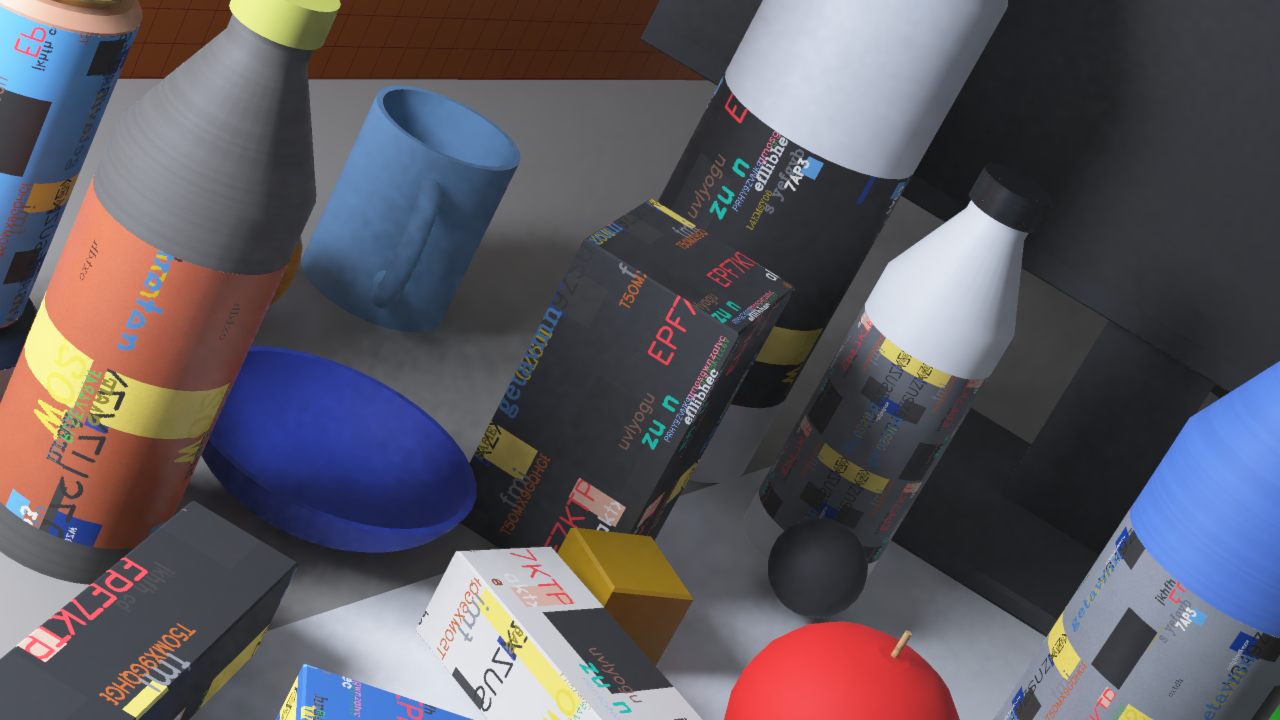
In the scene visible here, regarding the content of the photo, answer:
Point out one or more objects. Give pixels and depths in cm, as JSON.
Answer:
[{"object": "ball", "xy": [817, 568], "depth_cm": 96.7}, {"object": "bottle", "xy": [160, 294], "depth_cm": 74.3}]

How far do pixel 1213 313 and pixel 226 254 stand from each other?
1.691 ft

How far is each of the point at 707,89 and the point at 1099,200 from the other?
45.4cm

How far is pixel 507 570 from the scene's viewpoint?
84.3 centimetres

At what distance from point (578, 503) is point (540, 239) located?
307mm

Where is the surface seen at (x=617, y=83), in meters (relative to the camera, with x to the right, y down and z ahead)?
(-0.013, -0.161, 1.442)

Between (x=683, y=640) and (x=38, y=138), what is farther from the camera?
(x=683, y=640)

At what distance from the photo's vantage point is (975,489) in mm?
1150

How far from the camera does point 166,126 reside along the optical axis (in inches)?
28.84

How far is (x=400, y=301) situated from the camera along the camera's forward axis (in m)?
1.036

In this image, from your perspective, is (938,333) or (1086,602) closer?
(1086,602)

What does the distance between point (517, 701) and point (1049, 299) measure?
0.722 m

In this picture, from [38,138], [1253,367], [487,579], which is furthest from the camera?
[1253,367]

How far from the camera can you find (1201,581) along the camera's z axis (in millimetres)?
790

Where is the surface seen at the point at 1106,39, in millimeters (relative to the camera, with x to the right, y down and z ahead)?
(203, -139, 1075)

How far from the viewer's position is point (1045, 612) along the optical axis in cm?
107.2

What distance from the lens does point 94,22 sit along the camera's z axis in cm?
76.9

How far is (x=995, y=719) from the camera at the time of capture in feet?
2.828
